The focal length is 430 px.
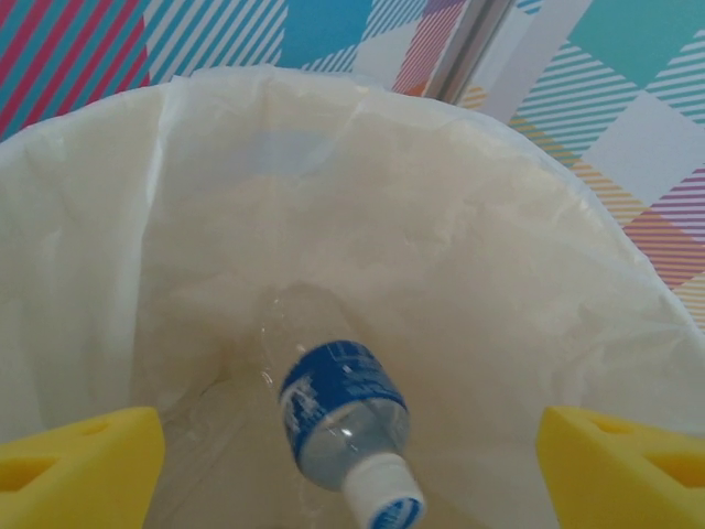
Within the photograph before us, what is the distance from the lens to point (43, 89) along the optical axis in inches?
6.33

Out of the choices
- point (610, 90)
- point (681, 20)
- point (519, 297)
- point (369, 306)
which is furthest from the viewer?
point (610, 90)

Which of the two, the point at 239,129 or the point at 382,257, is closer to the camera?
the point at 239,129

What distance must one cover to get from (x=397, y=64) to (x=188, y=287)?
274 mm

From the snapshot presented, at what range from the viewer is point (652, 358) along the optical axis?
0.170 m

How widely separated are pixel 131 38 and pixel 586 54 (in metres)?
0.417

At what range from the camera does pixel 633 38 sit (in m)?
0.387

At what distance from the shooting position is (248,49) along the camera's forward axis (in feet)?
0.758

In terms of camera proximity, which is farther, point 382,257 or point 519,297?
point 382,257

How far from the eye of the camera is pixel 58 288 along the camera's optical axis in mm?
175

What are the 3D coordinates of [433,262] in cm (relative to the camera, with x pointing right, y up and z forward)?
(5.3, 0.2, 26.4)

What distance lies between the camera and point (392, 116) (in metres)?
0.210

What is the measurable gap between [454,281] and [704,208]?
0.341 m

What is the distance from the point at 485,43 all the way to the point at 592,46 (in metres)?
0.103

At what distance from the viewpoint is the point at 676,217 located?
1.453ft

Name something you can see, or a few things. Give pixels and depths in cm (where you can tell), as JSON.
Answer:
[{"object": "bin", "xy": [463, 220], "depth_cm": 23.6}, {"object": "blue-labelled bottle", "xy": [342, 402]}]

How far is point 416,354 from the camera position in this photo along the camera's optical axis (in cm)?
30.4

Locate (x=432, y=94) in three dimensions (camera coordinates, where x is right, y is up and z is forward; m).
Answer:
(0.101, 0.201, 0.506)
